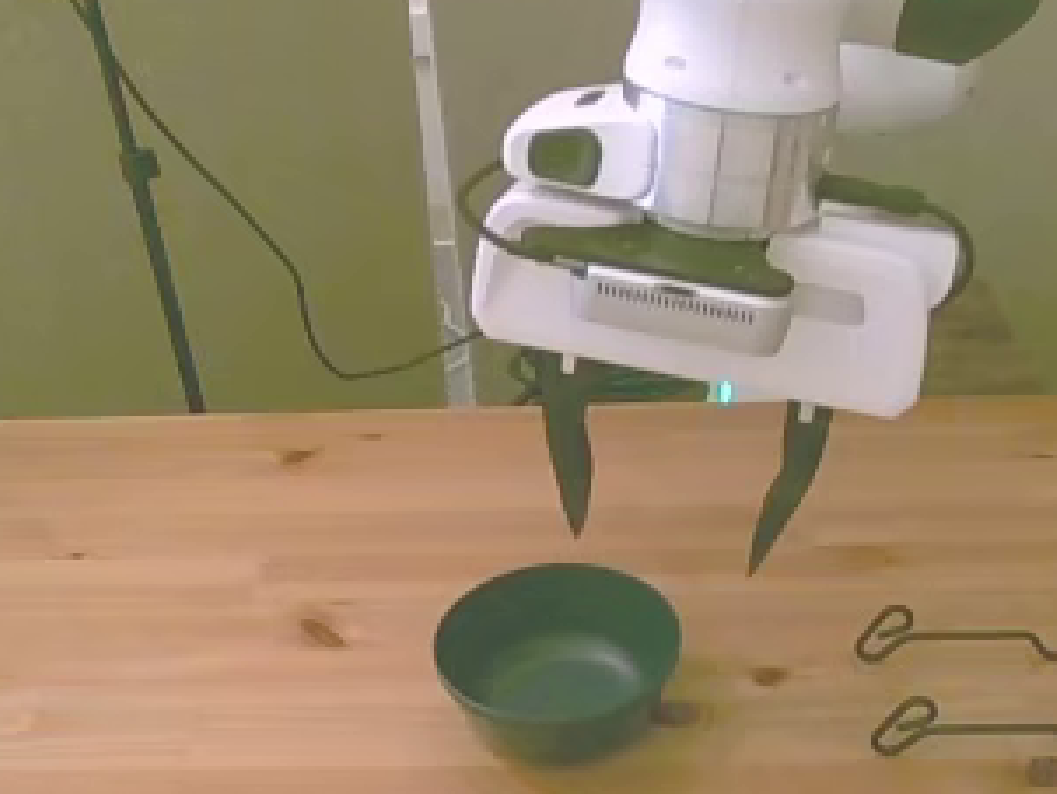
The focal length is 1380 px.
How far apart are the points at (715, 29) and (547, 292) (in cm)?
14.0
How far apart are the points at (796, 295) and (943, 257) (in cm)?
6.1
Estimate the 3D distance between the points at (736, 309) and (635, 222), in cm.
5.6
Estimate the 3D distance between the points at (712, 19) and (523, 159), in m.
0.10
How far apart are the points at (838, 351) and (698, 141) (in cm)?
11.0
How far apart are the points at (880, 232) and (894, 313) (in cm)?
3.3
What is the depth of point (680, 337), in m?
0.59
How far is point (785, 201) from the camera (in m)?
0.54
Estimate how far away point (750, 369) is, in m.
0.59
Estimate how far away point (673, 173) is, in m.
0.54
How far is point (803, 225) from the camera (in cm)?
55.8
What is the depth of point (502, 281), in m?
0.60
